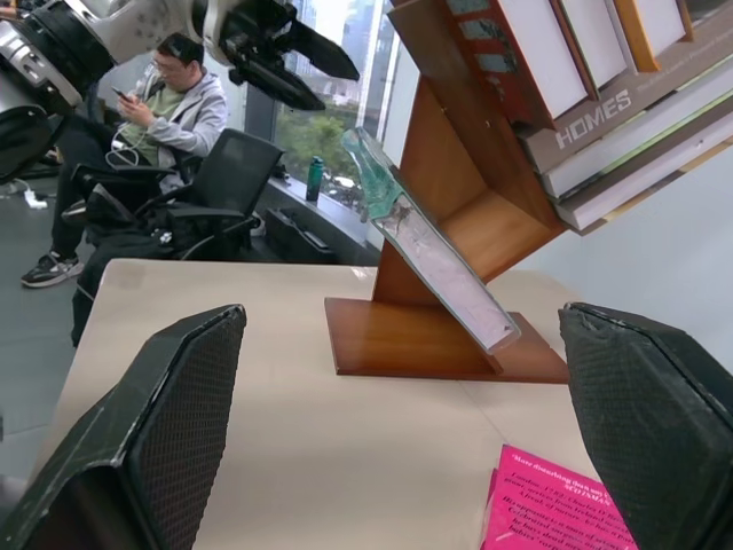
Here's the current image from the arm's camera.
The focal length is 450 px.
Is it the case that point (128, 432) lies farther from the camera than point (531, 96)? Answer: No.
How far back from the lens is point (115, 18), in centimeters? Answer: Measured from the camera, point (115, 18) is 32.7 centimetres away.
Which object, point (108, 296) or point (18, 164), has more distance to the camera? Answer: Of the pair point (108, 296) and point (18, 164), the one farther out is point (108, 296).
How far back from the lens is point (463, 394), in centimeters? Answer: From the viewpoint of this photo, point (463, 394) is 45.2 centimetres away.
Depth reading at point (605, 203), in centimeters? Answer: As far as I can tell, point (605, 203) is 43.1 centimetres from the camera.
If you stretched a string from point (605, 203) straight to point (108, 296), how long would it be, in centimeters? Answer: The actual distance between point (605, 203) and point (108, 296) is close to 54.9 centimetres.
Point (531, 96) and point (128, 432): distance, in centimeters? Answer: The distance of point (531, 96) from point (128, 432) is about 35.9 centimetres.
